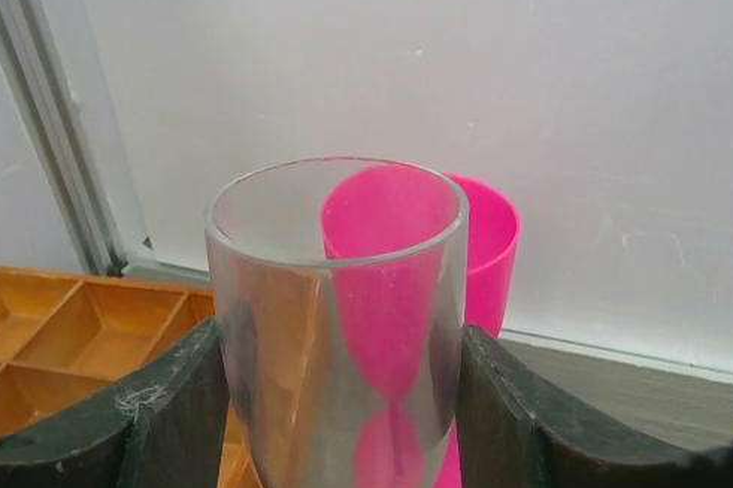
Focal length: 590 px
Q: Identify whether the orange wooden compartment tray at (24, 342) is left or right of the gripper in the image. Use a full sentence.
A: The orange wooden compartment tray at (24, 342) is positioned to the gripper's left.
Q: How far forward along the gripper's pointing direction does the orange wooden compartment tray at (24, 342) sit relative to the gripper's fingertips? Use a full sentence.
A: In the gripper's forward direction, the gap from the tips to the orange wooden compartment tray at (24, 342) measures 11.7 centimeters.
